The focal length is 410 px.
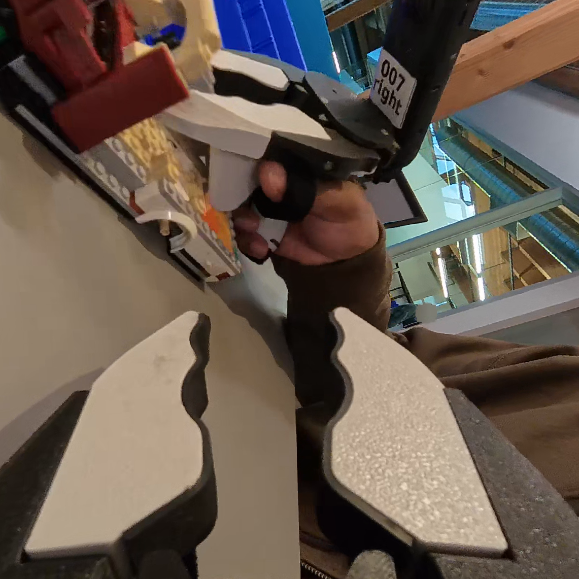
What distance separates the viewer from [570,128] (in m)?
3.64

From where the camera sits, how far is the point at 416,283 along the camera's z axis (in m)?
4.54

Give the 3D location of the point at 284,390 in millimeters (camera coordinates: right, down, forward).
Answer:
(-5, 91, 351)

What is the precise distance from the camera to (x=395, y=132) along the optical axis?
280 millimetres

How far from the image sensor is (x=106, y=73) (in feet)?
0.49

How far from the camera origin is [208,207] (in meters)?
0.24

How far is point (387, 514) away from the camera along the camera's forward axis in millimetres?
63

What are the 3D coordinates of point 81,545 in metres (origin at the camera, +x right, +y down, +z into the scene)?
(-0.032, 0.039, 0.056)

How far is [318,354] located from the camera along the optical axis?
39.3cm

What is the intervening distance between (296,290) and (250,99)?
0.15 metres

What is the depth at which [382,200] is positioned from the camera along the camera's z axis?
1.25m

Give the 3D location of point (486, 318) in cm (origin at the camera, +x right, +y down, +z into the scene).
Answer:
(110.9, 18.3, 237.9)

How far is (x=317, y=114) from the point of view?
0.26 meters
